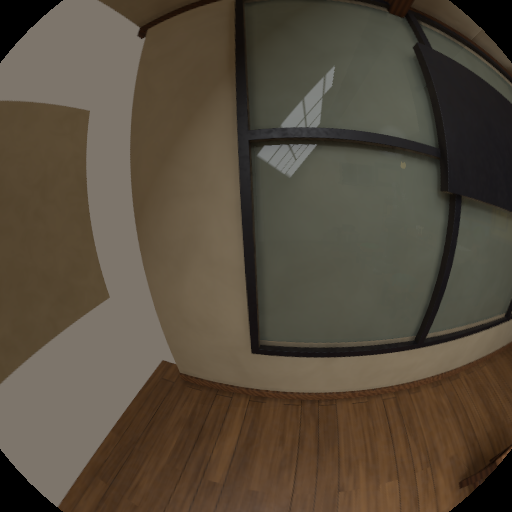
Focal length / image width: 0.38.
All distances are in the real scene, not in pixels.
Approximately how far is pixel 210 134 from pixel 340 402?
1.849m

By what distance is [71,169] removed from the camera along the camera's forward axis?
5.473 ft

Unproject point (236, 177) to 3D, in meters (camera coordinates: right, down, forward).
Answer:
(-0.082, -0.331, 0.767)

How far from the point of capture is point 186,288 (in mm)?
999

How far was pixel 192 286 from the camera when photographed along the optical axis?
986 mm

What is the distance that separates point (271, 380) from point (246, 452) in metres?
0.550

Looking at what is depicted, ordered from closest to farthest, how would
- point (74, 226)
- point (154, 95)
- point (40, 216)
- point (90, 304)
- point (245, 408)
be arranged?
point (154, 95)
point (245, 408)
point (40, 216)
point (74, 226)
point (90, 304)

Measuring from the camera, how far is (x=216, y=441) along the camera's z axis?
0.820 m

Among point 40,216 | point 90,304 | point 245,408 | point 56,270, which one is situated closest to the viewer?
point 245,408

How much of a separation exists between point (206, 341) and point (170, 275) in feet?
1.551

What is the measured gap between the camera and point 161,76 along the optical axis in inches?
25.01

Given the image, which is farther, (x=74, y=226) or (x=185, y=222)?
(x=74, y=226)

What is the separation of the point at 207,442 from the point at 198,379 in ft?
1.753

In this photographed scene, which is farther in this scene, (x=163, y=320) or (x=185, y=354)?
(x=185, y=354)

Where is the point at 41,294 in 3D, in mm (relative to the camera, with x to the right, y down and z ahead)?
(-2761, 496, 1330)

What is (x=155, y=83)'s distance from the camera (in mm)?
654

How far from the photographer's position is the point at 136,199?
35.05 inches

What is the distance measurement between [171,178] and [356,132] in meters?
0.836

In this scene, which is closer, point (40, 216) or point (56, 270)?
point (40, 216)

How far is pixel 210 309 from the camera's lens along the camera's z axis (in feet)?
3.320

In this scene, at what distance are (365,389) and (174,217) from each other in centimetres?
170.2

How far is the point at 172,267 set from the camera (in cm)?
97.4

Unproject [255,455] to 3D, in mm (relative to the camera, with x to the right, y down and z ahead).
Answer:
(-3, 1218, 727)
